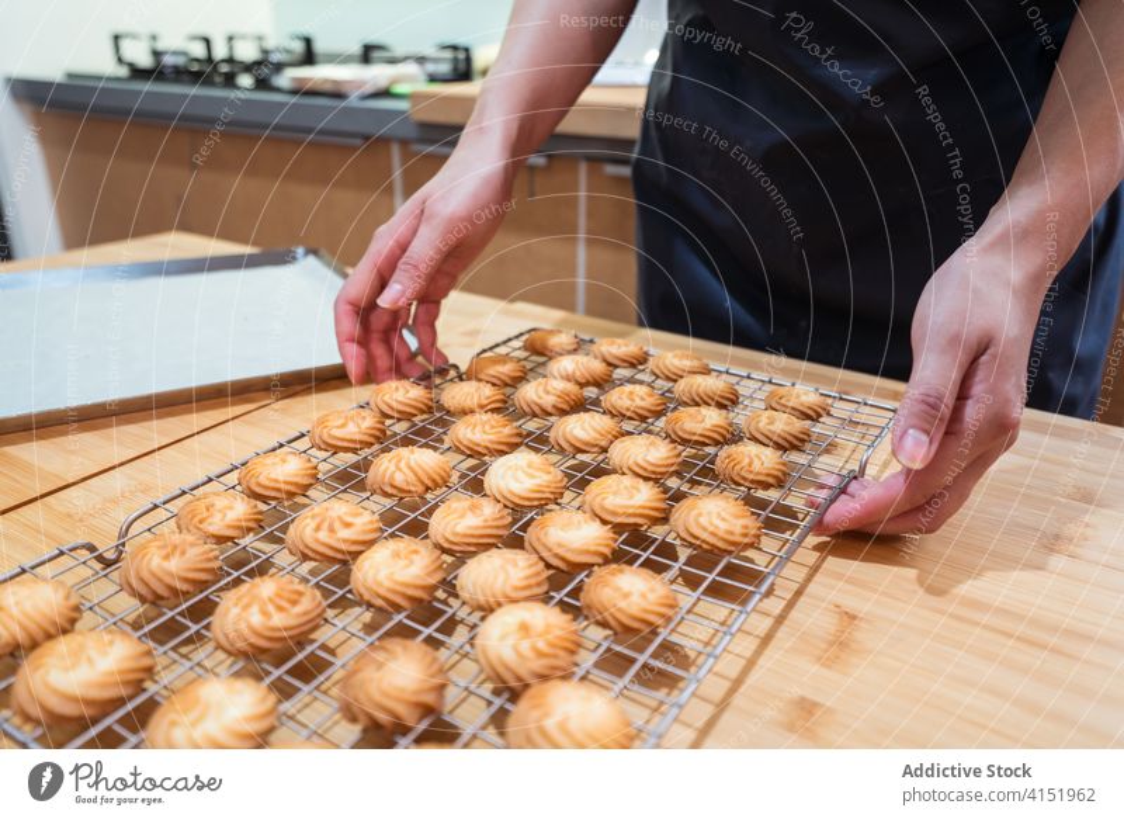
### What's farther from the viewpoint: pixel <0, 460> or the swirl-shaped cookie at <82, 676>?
Pixel <0, 460>.

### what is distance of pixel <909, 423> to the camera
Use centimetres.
41.8 centimetres.

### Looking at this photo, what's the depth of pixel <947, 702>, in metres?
0.381 metres.

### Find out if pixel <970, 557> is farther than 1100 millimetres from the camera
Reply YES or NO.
NO.

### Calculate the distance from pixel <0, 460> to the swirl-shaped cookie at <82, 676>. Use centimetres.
18.5 centimetres.

